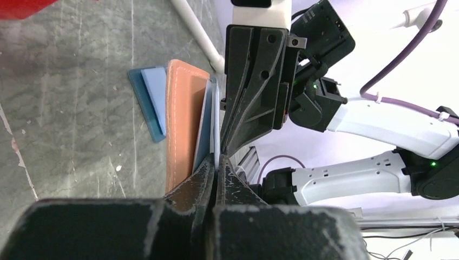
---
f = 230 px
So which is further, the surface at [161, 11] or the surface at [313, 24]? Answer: The surface at [161, 11]
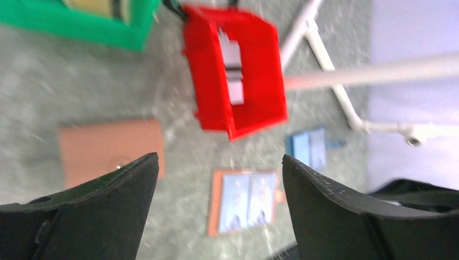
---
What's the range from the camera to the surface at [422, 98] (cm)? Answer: 70.7 centimetres
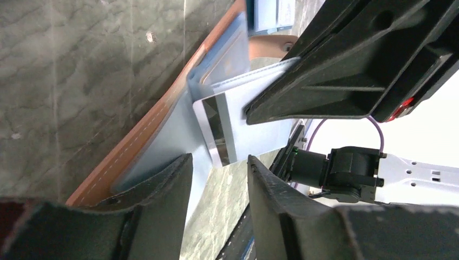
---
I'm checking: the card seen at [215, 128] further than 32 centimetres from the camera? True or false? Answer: False
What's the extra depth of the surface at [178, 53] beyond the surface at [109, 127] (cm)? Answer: 3.3 centimetres
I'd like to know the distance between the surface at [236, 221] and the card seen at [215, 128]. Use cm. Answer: 17.9 centimetres
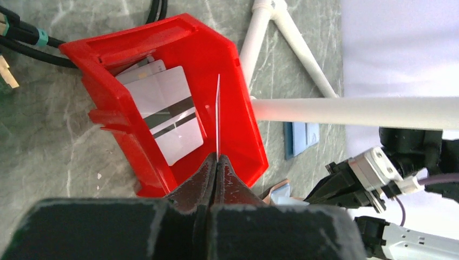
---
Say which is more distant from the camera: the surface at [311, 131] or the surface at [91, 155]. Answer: The surface at [311, 131]
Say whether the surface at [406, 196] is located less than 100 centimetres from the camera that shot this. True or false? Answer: True
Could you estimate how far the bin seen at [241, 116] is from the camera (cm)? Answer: 24.0 centimetres
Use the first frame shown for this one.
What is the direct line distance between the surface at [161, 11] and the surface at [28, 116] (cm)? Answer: 29.3 centimetres
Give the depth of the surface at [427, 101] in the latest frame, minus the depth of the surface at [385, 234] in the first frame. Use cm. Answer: -54.8 centimetres
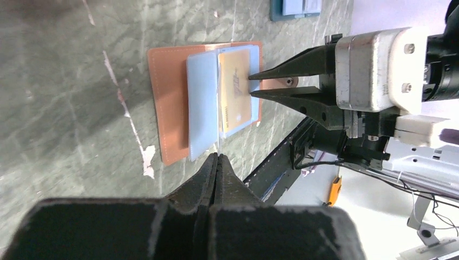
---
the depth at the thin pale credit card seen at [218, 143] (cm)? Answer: 27.6 centimetres
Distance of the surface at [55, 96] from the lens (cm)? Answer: 14.2 centimetres
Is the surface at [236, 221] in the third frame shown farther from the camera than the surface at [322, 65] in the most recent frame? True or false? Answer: True
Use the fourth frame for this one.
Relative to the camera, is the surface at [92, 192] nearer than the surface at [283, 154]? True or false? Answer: True
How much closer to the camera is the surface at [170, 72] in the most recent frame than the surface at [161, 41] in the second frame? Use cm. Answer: 11.0 centimetres
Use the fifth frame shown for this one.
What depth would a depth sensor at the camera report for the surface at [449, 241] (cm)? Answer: 67.6 centimetres
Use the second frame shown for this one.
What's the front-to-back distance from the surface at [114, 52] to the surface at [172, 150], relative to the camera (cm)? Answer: 5.3 centimetres
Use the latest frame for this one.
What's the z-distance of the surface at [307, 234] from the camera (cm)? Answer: 3.1 centimetres
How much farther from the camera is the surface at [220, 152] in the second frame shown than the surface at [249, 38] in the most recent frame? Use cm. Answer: 10.6 centimetres
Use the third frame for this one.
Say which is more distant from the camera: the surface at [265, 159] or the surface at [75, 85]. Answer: The surface at [265, 159]
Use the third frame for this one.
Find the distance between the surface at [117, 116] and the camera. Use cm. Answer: 11.6 centimetres
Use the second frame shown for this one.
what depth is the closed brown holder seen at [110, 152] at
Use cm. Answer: 25.4 centimetres
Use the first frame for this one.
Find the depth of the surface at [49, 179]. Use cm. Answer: 19.3 centimetres
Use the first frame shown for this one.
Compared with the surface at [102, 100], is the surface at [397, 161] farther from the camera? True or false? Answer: True
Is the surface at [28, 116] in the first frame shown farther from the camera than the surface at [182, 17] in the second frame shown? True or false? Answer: False
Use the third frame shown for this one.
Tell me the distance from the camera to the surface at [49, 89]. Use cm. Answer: 8.9 centimetres
